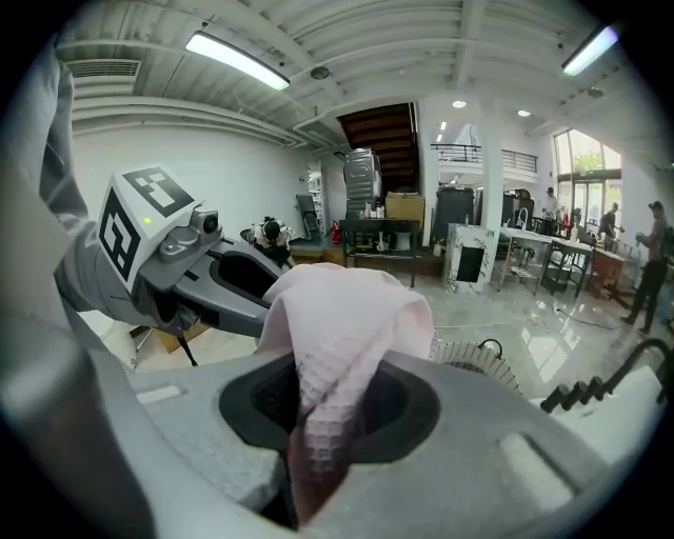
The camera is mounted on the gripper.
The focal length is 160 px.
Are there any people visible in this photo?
Yes, several people are visible in the background.
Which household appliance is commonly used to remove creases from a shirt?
A clothes iron
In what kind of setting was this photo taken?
It was taken in a large, white-walled indoor space with a high ceiling and a glossy floor.
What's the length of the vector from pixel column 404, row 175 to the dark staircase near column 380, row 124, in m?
1.40 m.
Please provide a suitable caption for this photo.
Grey gripper jaws hold a pale pink textured cloth in a spacious, bright interior.
